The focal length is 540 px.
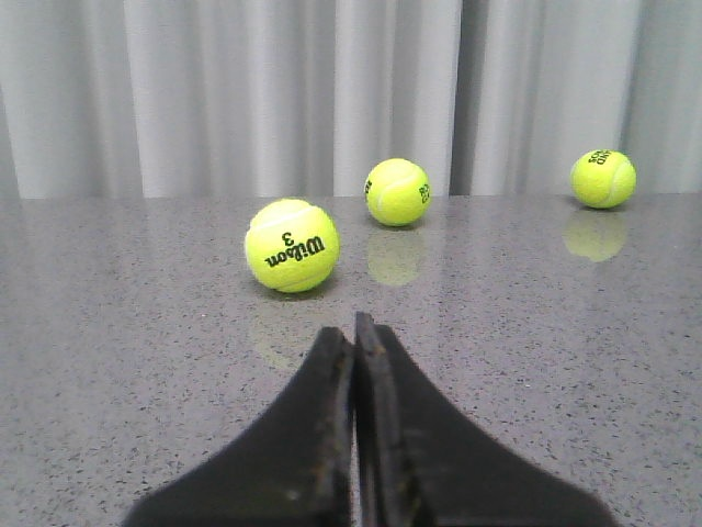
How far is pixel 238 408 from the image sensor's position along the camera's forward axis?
268mm

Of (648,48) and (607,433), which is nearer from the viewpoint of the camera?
(607,433)

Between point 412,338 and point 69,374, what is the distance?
0.644 ft

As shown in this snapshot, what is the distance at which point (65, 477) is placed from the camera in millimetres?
225

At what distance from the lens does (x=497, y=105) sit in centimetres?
65.0

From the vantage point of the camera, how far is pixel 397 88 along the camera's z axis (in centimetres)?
65.9

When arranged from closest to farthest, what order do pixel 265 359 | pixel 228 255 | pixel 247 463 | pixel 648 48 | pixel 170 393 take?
pixel 247 463 → pixel 170 393 → pixel 265 359 → pixel 228 255 → pixel 648 48

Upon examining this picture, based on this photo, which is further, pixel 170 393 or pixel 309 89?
pixel 309 89

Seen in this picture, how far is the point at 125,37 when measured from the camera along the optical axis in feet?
1.969

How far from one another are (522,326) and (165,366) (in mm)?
221

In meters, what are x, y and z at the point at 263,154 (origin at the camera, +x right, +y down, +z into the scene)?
(-0.105, -0.101, 0.642)

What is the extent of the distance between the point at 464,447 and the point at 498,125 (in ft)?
2.072

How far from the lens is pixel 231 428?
25.4cm

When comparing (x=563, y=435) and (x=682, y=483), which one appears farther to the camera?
(x=563, y=435)

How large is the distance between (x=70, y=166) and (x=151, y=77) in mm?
152

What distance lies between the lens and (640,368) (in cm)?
30.5

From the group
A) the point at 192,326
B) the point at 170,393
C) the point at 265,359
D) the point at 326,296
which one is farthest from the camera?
the point at 326,296

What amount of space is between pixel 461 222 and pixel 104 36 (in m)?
0.447

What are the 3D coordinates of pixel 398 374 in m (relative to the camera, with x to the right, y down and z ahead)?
(0.008, 0.024, 0.094)

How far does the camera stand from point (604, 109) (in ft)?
2.157

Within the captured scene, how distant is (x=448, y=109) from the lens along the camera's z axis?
648mm

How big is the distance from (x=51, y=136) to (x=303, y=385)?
2.146ft

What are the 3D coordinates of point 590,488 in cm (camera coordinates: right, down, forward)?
(9.7, 10.1, 22.0)
